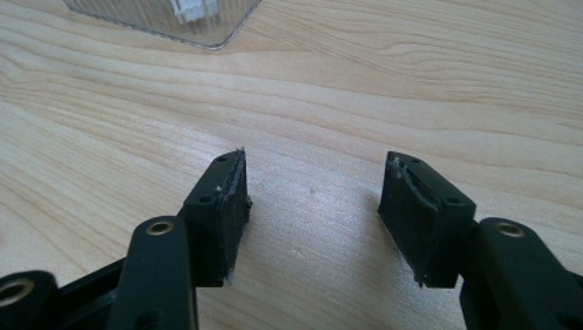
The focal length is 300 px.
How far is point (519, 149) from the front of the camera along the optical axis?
12.1cm

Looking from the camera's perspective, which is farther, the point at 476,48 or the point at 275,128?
the point at 476,48

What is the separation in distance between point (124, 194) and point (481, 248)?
0.372 ft

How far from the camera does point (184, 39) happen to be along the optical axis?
0.490 ft

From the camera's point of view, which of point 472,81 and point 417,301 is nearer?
point 417,301

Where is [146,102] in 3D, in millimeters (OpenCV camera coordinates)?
(-64, -28, 133)

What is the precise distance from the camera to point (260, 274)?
97 mm

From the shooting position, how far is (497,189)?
0.112 m

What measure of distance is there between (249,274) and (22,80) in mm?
142

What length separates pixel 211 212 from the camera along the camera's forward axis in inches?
2.67

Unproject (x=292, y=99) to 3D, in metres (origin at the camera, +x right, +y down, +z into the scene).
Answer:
(0.001, -0.030, 0.134)

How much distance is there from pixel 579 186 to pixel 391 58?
92 millimetres

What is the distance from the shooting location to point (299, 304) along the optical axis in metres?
0.092

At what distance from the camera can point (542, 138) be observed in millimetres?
124

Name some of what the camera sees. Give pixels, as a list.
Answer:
- clear plastic box (165, 18)

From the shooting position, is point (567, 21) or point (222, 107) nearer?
point (222, 107)

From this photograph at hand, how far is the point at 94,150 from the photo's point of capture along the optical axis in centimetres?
12.0

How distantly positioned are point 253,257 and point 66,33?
15.7cm
